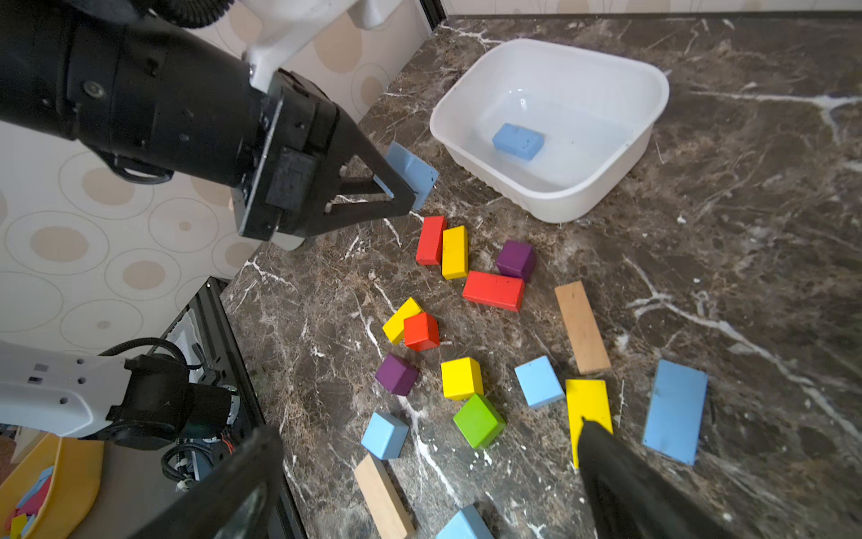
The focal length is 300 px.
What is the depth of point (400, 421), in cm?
31.5
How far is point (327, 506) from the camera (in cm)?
32.2
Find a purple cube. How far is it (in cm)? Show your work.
Pixel: (396, 375)
Edge pixels: (380, 365), (412, 385)
Apparent size = sqrt((412 - 380)^2 + (385 - 365)^2) = 38 px
Actual size ≈ 4.0 cm
Distance from the camera = focal length * actual size / apparent size = 300 * 4.0 / 38 = 31.6 cm
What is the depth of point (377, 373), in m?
0.33
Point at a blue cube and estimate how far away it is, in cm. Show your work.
Pixel: (537, 377)
Edge pixels: (522, 390), (556, 376)
Apparent size = sqrt((556 - 522)^2 + (390 - 376)^2) = 37 px
Actual size ≈ 3.0 cm
Distance from the camera = focal length * actual size / apparent size = 300 * 3.0 / 37 = 24.3 cm
